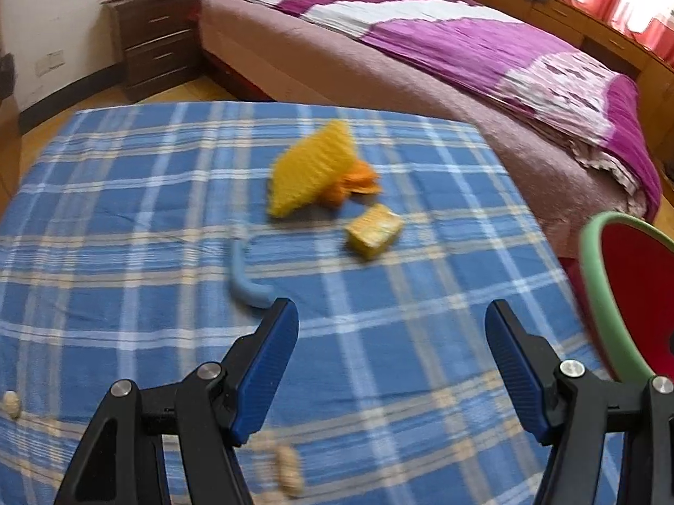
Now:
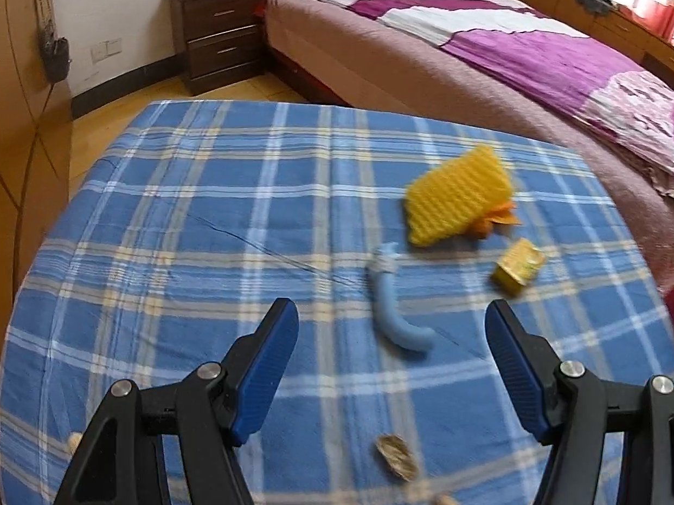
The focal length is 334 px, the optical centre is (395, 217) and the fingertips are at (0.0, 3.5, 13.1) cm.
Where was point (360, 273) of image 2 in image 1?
[223, 243]
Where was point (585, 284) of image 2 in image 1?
[456, 248]
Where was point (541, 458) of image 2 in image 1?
[392, 419]
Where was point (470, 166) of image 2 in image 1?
[321, 140]
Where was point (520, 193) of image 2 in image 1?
[392, 165]
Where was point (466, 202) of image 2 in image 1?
[313, 173]
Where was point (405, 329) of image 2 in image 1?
[248, 288]
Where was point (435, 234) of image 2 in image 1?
[288, 205]
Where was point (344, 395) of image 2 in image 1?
[198, 346]
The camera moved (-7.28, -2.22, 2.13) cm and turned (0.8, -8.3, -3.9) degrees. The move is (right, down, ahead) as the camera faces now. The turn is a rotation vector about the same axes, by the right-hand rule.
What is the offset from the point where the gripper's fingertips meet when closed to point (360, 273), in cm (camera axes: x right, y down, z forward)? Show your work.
Same point in image 1: (223, 243)
Lens distortion: too large to triangulate
Estimated depth ~ 21.9 cm
Right of the camera = (x - centre x) * depth / focal length = (360 - 395) * 21.9 / 334 = -2.3 cm
Down from the camera = (y - centre y) * depth / focal length = (273 - 217) * 21.9 / 334 = 3.7 cm
Offset = (right, down, depth) - fingertips = (-2.3, 3.7, 21.9) - (0.0, 3.5, 13.1) = (-2.3, 0.2, 8.8) cm
Between the fingers? no
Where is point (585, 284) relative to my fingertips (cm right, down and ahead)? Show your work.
Same point in image 1: (456, 248)
Lens distortion: too large to triangulate
Estimated depth ~ 24.8 cm
Right of the camera ~ 16.2 cm
Down from the camera ~ 5.8 cm
Offset = (right, down, depth) - fingertips = (16.2, 5.8, 24.8) - (0.0, 3.5, 13.1) = (16.2, 2.3, 11.7) cm
Between the fingers? no
